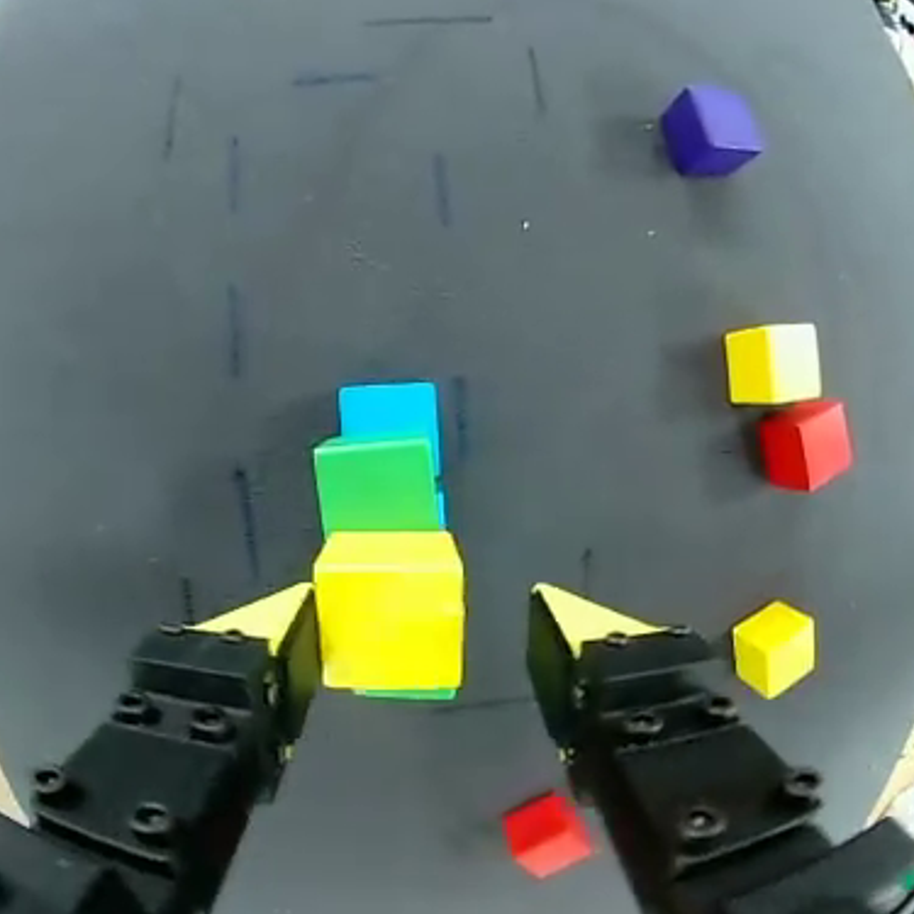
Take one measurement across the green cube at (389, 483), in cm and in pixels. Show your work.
Actual size ≈ 3.0 cm
Edges: (318, 485), (435, 482)
Size in the image = √((435 - 318)² + (485 - 482)²) = 117 px
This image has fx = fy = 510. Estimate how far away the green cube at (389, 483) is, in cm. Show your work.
Depth = focal length · actual size / size in the image = 510 · 3.0 / 117 = 13.1 cm
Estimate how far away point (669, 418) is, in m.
0.192
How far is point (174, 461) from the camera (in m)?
0.187
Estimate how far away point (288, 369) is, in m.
0.188
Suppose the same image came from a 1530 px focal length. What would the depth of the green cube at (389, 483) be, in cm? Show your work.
Depth = focal length · actual size / size in the image = 1530 · 3.0 / 117 = 39.2 cm
